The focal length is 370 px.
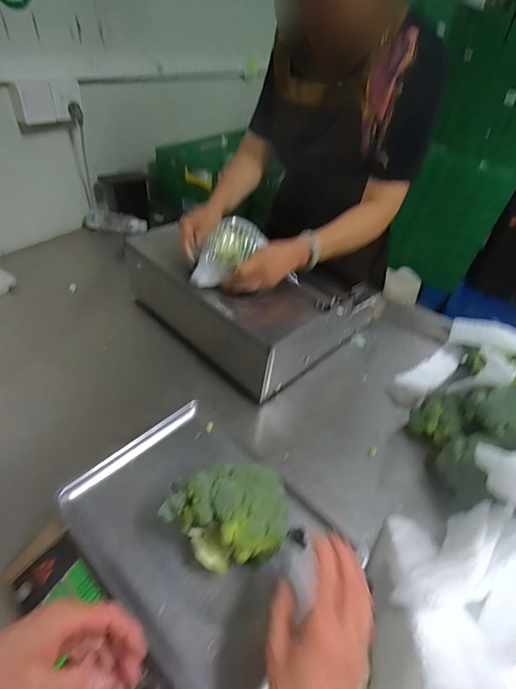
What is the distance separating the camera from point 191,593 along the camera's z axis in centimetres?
42.9

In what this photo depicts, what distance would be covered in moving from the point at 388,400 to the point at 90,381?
2.886 feet

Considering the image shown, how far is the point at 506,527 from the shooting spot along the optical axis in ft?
1.676

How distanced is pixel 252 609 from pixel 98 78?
1.805 meters

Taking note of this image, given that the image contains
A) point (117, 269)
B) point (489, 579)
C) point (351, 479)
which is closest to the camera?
point (489, 579)

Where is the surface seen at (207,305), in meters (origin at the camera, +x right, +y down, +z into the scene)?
(-0.112, -0.086, 0.819)

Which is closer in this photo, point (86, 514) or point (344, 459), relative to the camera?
point (86, 514)

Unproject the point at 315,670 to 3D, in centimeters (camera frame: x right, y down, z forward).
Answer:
(4.6, 25.8, 29.2)

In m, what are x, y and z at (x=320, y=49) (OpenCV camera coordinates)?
(0.180, -0.850, 1.064)

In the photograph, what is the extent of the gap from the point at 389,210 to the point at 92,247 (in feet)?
3.183

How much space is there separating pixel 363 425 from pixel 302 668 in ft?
1.700

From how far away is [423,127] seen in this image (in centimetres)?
82.2

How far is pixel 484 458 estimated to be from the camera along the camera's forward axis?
0.589 m

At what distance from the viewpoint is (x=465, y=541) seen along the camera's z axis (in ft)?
1.680

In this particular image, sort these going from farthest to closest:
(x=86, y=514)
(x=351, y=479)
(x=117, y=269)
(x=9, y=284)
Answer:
(x=117, y=269), (x=9, y=284), (x=351, y=479), (x=86, y=514)

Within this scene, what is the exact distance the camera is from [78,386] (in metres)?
1.149

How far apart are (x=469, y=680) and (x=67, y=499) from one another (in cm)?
48.9

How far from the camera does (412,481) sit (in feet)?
2.273

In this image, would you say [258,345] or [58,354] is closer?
[258,345]

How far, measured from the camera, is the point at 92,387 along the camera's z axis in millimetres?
1157

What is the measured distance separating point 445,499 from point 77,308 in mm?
1089

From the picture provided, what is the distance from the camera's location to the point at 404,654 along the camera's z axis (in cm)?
44.6

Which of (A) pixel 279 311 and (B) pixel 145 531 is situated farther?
(A) pixel 279 311
